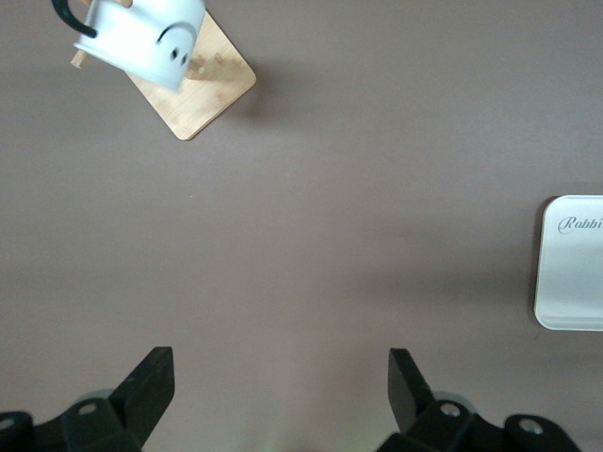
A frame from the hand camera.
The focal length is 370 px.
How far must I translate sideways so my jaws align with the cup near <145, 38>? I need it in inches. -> Just about 5.0 inches to the left.
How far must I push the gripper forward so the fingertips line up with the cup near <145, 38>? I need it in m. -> I'd say 0.166 metres.
